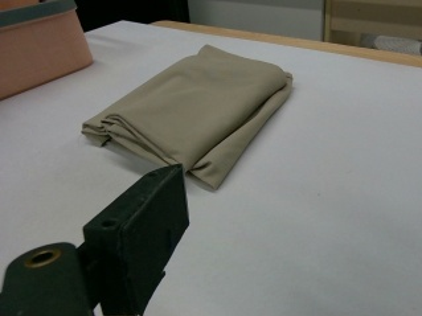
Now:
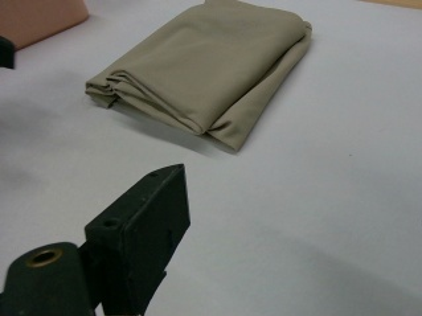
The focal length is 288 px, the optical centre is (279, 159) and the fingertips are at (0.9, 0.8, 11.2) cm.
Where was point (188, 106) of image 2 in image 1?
[173, 147]
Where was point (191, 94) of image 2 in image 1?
[176, 137]
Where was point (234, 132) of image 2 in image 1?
[214, 172]
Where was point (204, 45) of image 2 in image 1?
[193, 92]
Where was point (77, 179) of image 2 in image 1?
[65, 212]
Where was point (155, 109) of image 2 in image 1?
[143, 149]
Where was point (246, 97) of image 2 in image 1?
[227, 140]
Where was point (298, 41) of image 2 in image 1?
[279, 89]
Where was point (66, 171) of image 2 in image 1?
[56, 204]
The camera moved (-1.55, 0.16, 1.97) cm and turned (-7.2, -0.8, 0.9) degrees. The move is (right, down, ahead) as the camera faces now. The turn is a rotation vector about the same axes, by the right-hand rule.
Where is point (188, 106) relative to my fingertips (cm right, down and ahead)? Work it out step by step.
Match in image 1: (173, 147)
Lens distortion: small
With the camera's turn undone = (173, 147) rotated by (7.2, 0.8, -0.9) degrees = (176, 112)
Shift in x = 176 - 188 = -12 px
Pixels from centre = 176 - 279 = -103 px
Depth = (focal length · move right - pixels from centre · move ahead) / shift = (288 · (-1.55) - (-103) · 1.97) / (-12) = (-446.4 - (-202.91)) / (-12) = -243.49 / (-12) = 20.3 cm
Right of the camera = (x - centre x) · depth / focal length = (188 - 279) · 20.3 / 288 = -6.4 cm
Down from the camera = (y - centre y) · depth / focal length = (106 - 159) · 20.3 / 288 = -3.7 cm
Offset = (right, down, depth) - fingertips = (-6.4, -3.7, 20.3) - (0.9, 0.8, 11.2) = (-7.3, -4.5, 9.1) cm
Between the fingers? no
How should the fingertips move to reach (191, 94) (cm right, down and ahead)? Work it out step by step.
Match in image 1: (176, 137)
Lens distortion: small
With the camera's turn undone = (176, 137) rotated by (7.2, 0.8, -0.9) degrees = (178, 102)
Shift in x = 178 - 191 = -13 px
Pixels from centre = 178 - 279 = -101 px
Depth = (focal length · move right - pixels from centre · move ahead) / shift = (288 · (-1.55) - (-101) · 1.97) / (-13) = (-446.4 - (-198.97)) / (-13) = -247.43 / (-13) = 19.0 cm
Right of the camera = (x - centre x) · depth / focal length = (191 - 279) · 19.0 / 288 = -5.8 cm
Down from the camera = (y - centre y) · depth / focal length = (94 - 159) · 19.0 / 288 = -4.3 cm
Offset = (right, down, depth) - fingertips = (-5.8, -4.3, 19.0) - (0.9, 0.8, 11.2) = (-6.7, -5.1, 7.8) cm
Between the fingers? no
